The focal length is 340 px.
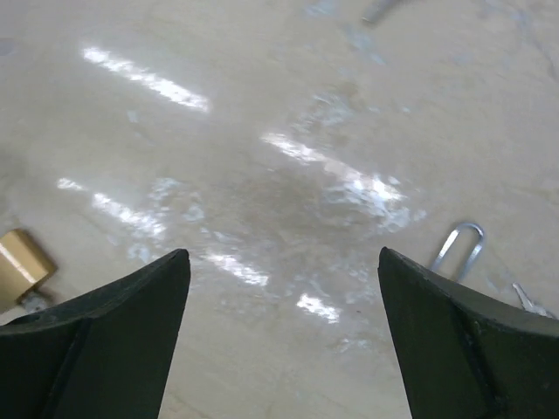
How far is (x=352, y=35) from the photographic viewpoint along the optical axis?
0.249 m

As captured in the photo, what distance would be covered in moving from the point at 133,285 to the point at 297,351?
205mm

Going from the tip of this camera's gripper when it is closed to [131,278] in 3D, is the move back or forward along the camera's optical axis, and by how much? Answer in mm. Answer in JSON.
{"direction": "back", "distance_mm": 43}

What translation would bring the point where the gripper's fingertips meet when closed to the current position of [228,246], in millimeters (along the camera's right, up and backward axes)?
(-44, -7, -121)

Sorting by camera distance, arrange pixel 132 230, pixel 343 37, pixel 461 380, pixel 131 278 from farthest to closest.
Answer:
pixel 132 230 → pixel 343 37 → pixel 131 278 → pixel 461 380

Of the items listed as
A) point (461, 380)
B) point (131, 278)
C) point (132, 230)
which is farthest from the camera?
point (132, 230)

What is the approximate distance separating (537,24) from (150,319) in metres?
0.309

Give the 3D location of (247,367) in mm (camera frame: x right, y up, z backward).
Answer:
(-32, -125, -280)

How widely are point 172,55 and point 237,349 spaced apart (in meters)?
0.236

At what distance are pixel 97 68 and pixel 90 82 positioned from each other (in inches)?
0.47

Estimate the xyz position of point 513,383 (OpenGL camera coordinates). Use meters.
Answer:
(0.041, -0.031, -0.062)

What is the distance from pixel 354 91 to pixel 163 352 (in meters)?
0.215

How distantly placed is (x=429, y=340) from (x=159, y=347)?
85mm

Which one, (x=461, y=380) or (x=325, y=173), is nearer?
(x=461, y=380)

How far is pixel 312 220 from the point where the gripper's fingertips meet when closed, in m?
0.118

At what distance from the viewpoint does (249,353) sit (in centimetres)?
27.9

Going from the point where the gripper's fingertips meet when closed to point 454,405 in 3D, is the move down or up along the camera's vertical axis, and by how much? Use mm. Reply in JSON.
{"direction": "down", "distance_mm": 28}

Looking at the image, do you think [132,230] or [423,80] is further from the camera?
[132,230]

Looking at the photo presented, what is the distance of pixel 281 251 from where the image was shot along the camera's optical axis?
0.881ft

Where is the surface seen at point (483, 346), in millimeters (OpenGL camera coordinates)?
(40, -27, -70)

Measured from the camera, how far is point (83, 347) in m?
0.071

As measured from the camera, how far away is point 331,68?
0.252 metres

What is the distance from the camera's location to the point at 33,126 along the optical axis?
0.882ft

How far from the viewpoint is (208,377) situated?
0.930 feet

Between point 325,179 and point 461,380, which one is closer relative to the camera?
point 461,380

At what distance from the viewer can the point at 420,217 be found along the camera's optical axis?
0.260 meters

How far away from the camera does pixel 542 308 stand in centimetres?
26.2
